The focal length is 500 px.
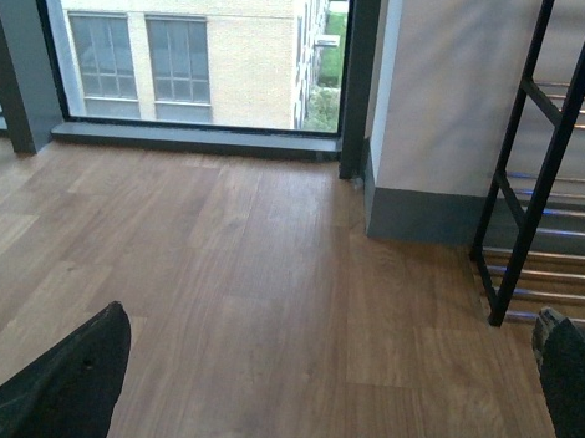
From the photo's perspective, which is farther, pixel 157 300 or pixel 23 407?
pixel 157 300

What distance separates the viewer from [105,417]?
0.087 meters

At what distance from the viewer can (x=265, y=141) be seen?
1.336 metres

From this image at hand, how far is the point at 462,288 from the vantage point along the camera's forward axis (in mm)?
873

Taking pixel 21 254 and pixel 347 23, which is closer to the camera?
pixel 21 254

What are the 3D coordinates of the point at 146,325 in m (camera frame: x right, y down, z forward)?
(-0.231, 0.168, 0.779)

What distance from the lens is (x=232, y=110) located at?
52.76 inches

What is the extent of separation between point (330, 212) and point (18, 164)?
810 millimetres

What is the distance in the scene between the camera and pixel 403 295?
85.4 cm

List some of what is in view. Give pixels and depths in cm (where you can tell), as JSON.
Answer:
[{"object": "shoe rack", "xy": [556, 135], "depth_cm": 59.0}, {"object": "floor-length window", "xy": [196, 23]}]

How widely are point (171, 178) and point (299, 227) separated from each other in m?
0.370

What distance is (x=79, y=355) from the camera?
8.0 centimetres

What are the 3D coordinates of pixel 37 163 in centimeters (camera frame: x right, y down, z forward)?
(-65.4, -14.3, 125.5)

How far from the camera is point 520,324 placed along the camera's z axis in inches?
31.38

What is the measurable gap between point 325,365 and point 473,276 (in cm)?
34.9

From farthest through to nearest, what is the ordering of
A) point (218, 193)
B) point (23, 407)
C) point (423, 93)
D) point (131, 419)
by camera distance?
point (218, 193), point (423, 93), point (131, 419), point (23, 407)

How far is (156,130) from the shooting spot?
137.9cm

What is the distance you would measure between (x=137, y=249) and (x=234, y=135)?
0.518 m
